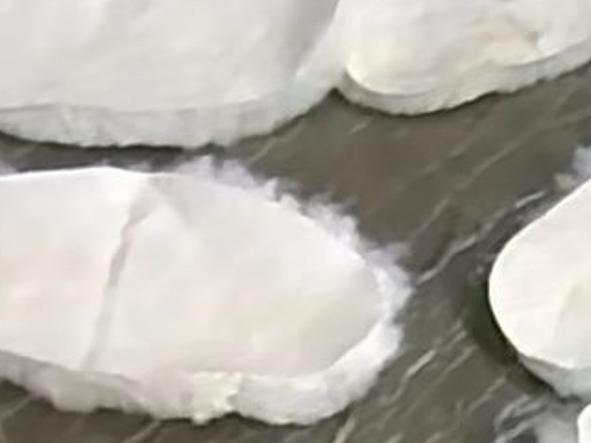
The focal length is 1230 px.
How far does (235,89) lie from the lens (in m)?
0.502

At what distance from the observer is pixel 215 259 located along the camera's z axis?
459 mm

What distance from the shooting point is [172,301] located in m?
0.453

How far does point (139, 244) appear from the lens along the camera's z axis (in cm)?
46.7

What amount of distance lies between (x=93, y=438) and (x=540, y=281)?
17.0cm

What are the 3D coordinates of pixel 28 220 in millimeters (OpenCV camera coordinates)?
(-99, 0, 474)

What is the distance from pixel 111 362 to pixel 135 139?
0.109 m

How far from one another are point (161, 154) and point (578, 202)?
16.6 cm

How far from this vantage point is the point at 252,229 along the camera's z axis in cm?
46.2

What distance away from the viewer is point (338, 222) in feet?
1.523

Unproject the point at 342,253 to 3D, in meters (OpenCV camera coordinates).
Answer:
(0.018, 0.012, 0.454)

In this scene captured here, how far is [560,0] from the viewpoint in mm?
512

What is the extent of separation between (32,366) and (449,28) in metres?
0.219

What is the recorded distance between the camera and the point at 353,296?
0.444 meters

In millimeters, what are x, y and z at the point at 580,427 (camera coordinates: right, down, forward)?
(95, 69, 401)

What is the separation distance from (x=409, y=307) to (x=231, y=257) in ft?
0.224

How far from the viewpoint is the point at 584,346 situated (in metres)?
0.420
